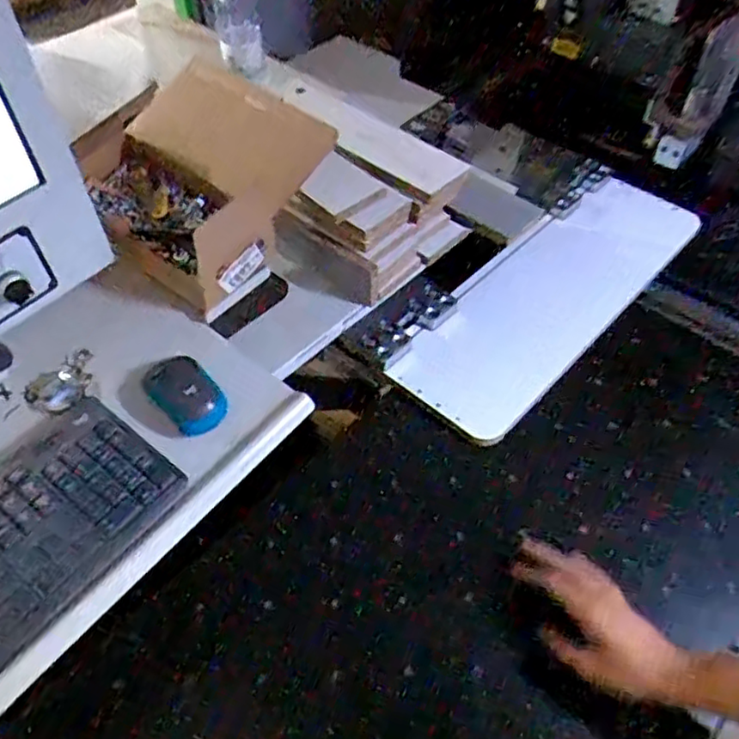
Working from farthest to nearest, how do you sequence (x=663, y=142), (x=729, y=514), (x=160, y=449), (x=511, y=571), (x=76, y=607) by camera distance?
(x=663, y=142)
(x=729, y=514)
(x=511, y=571)
(x=160, y=449)
(x=76, y=607)

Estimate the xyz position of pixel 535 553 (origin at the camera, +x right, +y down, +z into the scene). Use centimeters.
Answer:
(17.7, 19.6, 69.3)

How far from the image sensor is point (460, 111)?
1153 mm

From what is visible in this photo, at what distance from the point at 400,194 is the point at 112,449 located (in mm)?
429

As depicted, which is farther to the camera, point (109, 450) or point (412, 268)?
point (412, 268)

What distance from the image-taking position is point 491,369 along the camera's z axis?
40.02 inches

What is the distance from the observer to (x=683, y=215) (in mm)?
1057

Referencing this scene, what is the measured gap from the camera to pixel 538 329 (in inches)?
41.95

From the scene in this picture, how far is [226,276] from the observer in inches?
27.72

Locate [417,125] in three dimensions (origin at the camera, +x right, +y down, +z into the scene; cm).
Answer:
(9.2, -47.0, 125.9)

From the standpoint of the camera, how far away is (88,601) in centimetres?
55.1

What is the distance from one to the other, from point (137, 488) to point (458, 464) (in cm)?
37.1

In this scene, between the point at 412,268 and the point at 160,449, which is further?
the point at 412,268

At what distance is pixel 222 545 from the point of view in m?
0.71

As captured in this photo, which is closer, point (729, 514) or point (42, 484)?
point (42, 484)

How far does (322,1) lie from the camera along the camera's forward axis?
871 mm

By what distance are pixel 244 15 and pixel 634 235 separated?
0.70m

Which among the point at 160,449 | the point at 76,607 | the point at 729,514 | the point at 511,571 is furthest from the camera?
the point at 729,514

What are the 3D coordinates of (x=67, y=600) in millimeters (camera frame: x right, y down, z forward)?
(-253, 193, 546)

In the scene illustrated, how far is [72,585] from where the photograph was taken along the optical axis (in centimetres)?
55.0

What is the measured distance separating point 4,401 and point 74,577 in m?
0.20

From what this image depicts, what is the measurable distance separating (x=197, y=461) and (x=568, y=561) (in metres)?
0.40

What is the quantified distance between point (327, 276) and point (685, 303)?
1.825ft
